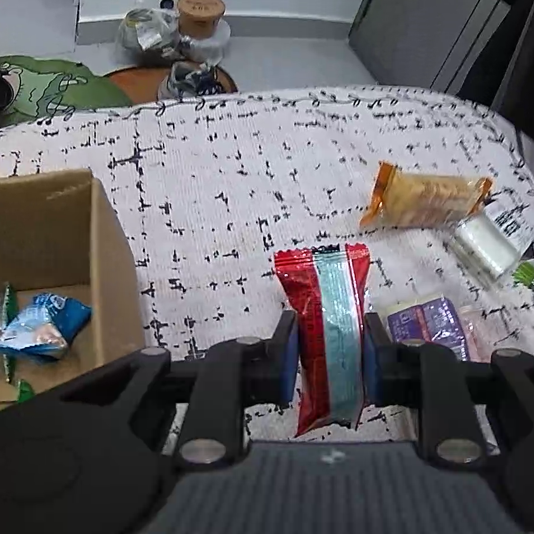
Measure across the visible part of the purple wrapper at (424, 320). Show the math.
Real size ≈ 4.6 cm
Opposite edges: (395, 312), (465, 332)
Size in pixels = sqrt((465 - 395)^2 + (332 - 312)^2) = 73 px
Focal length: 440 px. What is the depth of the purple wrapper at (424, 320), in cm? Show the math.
Depth = focal length * real size / size in pixels = 440 * 4.6 / 73 = 27.7 cm
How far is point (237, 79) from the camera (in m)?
1.18
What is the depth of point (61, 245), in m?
0.20
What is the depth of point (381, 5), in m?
1.31
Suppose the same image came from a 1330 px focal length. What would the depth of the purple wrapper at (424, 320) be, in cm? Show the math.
Depth = focal length * real size / size in pixels = 1330 * 4.6 / 73 = 83.8 cm
